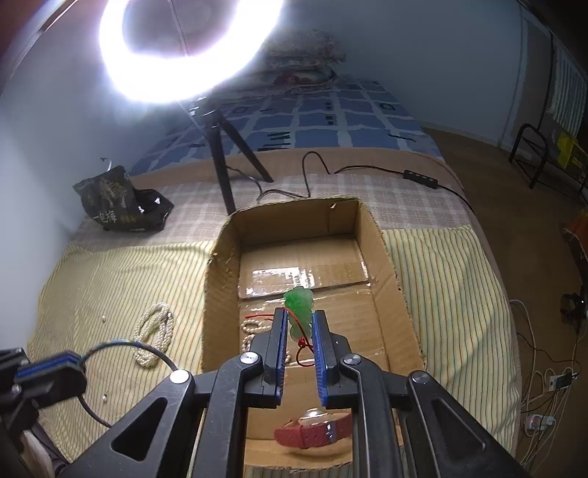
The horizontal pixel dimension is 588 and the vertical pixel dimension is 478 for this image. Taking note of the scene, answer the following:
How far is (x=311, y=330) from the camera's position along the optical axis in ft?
0.374

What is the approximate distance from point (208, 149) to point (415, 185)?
0.528 metres

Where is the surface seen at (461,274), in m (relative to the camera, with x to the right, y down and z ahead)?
(0.220, 0.025, 0.240)

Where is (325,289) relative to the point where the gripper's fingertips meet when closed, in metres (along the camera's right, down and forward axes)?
(0.032, 0.002, 0.129)

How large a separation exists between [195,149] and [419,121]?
152.9 centimetres

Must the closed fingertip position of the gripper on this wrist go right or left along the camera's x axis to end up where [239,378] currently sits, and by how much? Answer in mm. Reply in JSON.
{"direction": "left", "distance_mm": 21}

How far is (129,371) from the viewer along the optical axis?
0.709ft

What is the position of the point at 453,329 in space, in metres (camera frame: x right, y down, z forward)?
(0.184, 0.086, 0.207)

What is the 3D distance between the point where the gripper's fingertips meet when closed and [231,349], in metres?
0.122

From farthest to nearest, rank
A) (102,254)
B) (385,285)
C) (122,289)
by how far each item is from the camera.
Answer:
(102,254) → (122,289) → (385,285)

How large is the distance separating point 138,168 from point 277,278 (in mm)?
710

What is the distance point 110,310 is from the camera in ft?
0.900

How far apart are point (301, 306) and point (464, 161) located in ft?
4.896

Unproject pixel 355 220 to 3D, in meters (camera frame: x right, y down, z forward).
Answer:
(0.076, -0.045, 0.278)

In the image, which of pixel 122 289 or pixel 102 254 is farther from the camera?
pixel 102 254

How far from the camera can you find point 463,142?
1153mm

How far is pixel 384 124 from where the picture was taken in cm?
57.7

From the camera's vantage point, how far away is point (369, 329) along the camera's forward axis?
8.84 inches

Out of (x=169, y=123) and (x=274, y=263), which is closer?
(x=274, y=263)

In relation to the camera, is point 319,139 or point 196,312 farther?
point 319,139

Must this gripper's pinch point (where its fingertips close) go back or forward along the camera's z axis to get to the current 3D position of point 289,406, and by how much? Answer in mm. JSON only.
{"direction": "forward", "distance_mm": 56}

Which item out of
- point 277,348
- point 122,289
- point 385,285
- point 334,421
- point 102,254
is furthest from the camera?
point 102,254

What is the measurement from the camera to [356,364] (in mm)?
76

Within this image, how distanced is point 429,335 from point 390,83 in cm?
157.5

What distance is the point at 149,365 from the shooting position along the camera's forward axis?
0.218m

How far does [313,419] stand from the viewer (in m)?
0.162

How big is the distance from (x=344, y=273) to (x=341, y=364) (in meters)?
0.193
